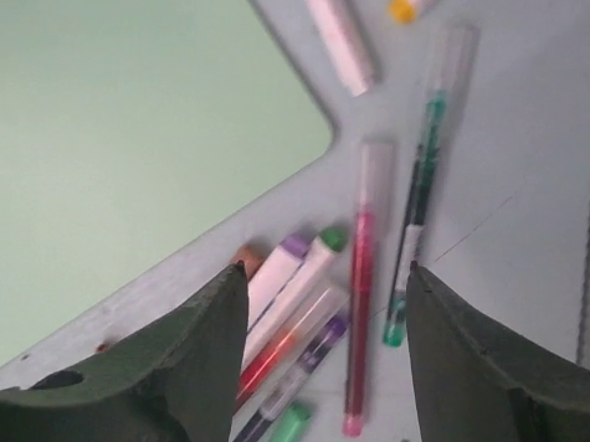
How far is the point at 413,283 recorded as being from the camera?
0.13 m

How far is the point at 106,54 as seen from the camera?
22.7 centimetres

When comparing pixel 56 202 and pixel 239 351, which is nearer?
pixel 239 351

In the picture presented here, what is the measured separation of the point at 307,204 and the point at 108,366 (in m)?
0.16

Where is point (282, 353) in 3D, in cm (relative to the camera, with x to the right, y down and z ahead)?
(-0.5, 6.1, 24.8)

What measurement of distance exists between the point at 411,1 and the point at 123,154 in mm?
136

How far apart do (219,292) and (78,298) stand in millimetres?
163

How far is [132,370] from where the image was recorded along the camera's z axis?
0.259 feet

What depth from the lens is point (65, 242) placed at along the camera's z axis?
0.818 ft

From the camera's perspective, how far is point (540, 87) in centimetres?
21.7

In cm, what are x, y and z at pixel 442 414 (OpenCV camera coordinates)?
(2.8, 3.6, 9.8)

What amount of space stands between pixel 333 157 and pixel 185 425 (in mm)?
161

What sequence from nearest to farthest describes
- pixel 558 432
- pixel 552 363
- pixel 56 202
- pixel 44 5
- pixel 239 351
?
pixel 558 432 → pixel 552 363 → pixel 239 351 → pixel 44 5 → pixel 56 202

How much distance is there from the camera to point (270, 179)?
0.23m

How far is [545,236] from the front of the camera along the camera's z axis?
0.764 ft

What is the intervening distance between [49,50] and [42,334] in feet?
0.43

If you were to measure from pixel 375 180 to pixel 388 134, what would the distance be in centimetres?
2.0

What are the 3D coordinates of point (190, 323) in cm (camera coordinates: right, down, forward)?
(-1.9, 1.9, 10.0)

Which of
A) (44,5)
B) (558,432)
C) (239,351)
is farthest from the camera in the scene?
(44,5)

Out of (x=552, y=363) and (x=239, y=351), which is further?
(x=239, y=351)

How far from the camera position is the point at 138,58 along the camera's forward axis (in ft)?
0.74

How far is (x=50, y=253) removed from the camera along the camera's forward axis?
0.25m

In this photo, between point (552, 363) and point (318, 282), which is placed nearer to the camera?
point (552, 363)
